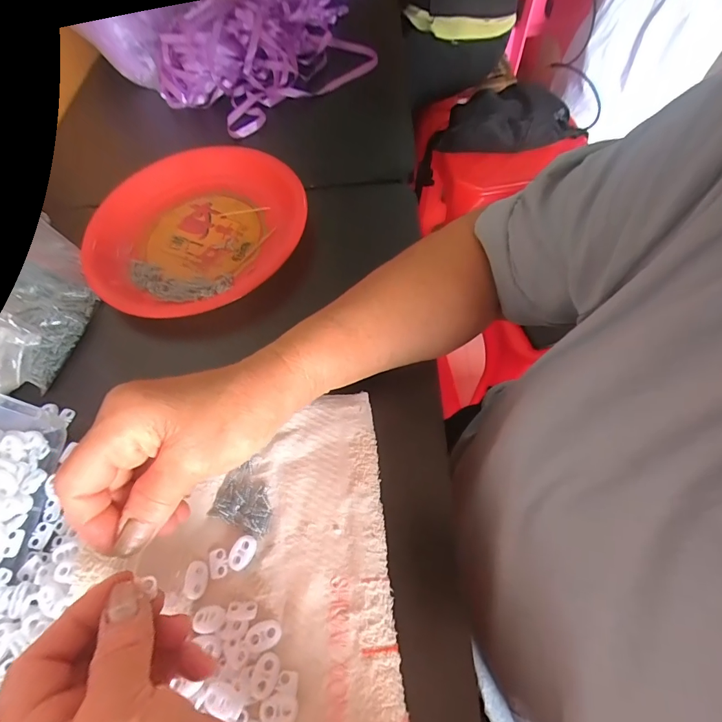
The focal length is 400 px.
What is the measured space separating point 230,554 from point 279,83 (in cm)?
57.3

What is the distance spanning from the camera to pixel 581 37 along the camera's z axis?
1.186m

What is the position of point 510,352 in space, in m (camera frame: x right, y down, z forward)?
(0.236, -0.013, 0.634)

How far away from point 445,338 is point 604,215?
0.128 meters

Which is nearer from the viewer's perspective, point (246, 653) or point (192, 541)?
point (246, 653)

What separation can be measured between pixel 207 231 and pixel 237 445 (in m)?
0.304

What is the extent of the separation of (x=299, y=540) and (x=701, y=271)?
0.895 ft

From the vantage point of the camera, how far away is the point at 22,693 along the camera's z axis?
15.8 centimetres

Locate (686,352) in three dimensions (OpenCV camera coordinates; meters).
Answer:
(0.143, -0.004, 0.176)

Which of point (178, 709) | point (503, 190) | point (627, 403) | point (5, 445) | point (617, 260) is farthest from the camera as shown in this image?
point (503, 190)

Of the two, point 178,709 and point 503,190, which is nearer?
point 178,709

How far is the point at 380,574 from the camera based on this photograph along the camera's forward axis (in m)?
0.259

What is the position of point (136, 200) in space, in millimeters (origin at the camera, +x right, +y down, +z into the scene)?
(-246, -176, 439)

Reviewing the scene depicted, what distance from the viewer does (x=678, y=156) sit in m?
0.191

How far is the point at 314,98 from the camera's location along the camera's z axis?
0.531m

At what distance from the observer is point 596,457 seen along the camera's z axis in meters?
0.203

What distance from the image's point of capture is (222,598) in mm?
261

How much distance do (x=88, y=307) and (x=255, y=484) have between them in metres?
0.257

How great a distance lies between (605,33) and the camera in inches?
44.71

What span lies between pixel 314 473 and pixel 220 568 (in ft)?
0.288

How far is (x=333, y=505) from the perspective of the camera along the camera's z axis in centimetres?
28.4

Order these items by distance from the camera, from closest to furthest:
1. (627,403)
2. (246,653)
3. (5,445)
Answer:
(627,403), (246,653), (5,445)

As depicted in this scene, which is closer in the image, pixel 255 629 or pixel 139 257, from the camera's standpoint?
pixel 255 629
